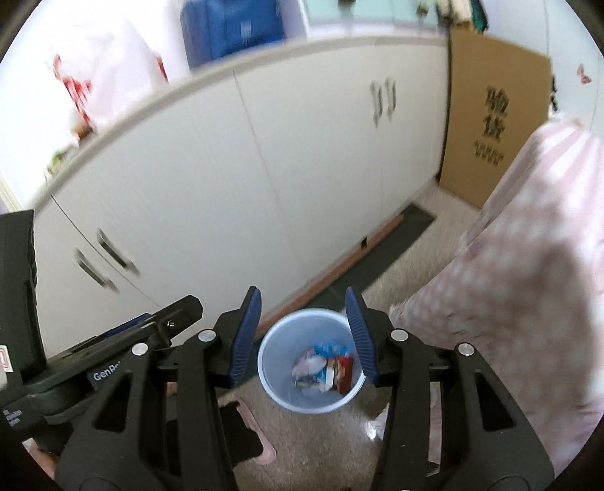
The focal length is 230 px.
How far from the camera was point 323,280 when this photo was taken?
86.0 cm

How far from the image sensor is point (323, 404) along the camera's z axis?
1.493 ft

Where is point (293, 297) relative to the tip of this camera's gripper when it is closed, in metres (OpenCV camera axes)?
(-0.035, 0.189, 0.668)

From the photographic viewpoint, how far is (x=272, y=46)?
33.3cm

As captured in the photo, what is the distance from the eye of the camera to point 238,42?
0.389 meters

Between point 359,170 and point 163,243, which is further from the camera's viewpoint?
point 359,170

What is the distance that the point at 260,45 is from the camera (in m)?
0.426

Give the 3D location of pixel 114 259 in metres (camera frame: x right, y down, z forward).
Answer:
(-0.364, 0.051, 0.335)

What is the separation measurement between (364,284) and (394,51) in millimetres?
792

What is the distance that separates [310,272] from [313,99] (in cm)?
53.6

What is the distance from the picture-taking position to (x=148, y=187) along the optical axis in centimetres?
32.6

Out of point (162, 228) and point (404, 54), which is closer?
point (162, 228)

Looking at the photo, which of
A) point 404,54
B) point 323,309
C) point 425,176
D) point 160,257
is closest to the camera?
point 160,257

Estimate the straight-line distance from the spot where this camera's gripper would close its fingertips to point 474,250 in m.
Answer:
0.161

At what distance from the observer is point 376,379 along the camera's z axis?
0.062 meters

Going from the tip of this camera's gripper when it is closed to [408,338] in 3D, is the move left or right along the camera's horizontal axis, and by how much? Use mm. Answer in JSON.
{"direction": "right", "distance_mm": 37}

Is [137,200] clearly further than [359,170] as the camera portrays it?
No

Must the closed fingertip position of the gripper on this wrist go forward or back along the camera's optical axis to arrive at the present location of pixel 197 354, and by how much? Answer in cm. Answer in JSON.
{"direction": "back", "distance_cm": 6.5}

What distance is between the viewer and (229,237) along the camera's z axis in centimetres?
49.3

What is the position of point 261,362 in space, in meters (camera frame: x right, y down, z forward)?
(-0.094, 0.293, 0.461)

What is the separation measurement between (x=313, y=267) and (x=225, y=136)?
523 millimetres

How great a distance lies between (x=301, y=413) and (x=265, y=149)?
739mm

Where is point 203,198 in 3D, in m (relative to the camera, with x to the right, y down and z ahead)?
(-0.188, -0.065, 0.408)

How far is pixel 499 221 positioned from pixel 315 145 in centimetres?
43.0

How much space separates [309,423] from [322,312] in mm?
395

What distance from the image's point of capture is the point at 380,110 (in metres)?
0.567

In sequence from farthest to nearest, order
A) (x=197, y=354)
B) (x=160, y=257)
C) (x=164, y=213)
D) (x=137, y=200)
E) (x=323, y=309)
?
(x=323, y=309) > (x=160, y=257) > (x=164, y=213) > (x=137, y=200) > (x=197, y=354)
